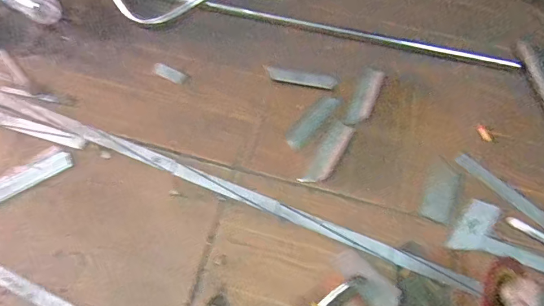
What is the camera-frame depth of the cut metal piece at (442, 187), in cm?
69.2
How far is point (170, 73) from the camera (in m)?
0.776
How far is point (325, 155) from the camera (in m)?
0.704
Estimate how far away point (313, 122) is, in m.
0.725
